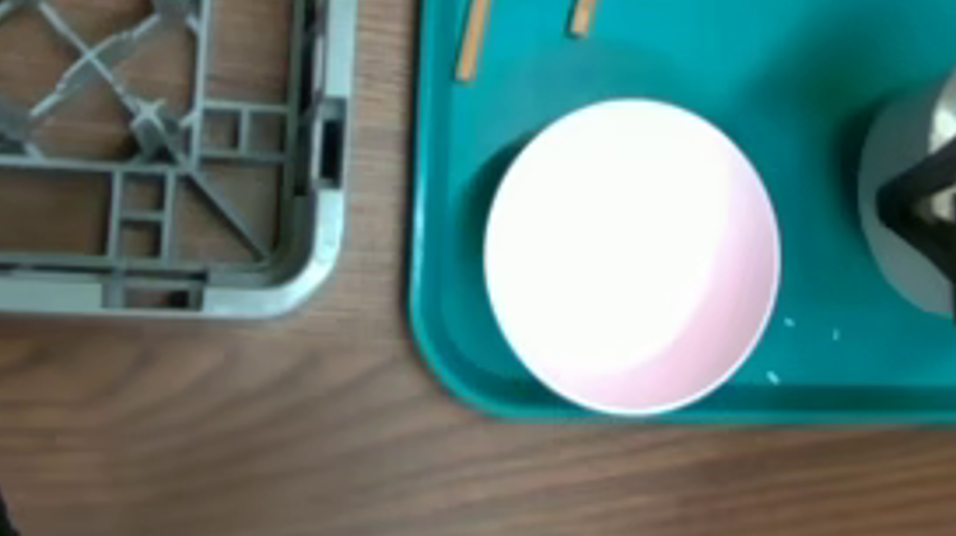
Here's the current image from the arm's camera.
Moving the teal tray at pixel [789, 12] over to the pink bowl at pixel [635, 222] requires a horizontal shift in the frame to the left.
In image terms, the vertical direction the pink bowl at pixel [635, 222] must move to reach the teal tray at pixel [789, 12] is up.
